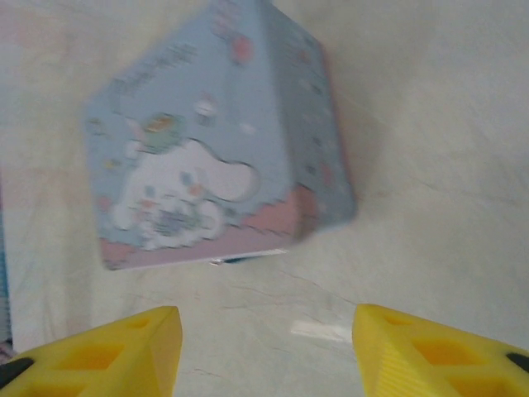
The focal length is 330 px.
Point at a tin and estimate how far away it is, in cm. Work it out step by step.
Pixel: (207, 141)
Opposite edges: (190, 20), (234, 259)
Apparent span = √((234 − 190)² + (259 − 20)²) = 243 px
True span ≈ 12.8 cm
Distance from the camera = focal length × true span / apparent span = 330 × 12.8 / 243 = 17.4 cm
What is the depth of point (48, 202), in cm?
47.0
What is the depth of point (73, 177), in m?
0.420
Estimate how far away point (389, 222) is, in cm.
18.9
